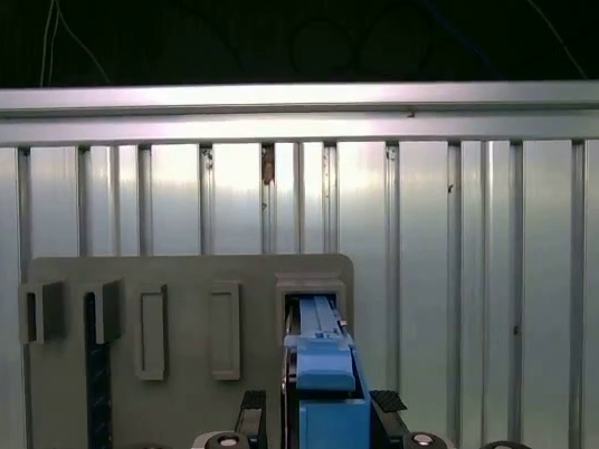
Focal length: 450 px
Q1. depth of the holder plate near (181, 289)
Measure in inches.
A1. Approximately 10.9 inches.

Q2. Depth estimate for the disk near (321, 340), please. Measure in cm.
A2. Roughly 15.0 centimeters from the viewpoint.

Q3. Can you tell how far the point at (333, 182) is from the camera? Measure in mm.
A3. Roughly 293 millimeters from the viewpoint.

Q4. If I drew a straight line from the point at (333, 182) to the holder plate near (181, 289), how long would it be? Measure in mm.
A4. Just about 119 millimeters.

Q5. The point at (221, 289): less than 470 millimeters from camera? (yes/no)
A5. Yes

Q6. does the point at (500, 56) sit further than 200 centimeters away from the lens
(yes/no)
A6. No

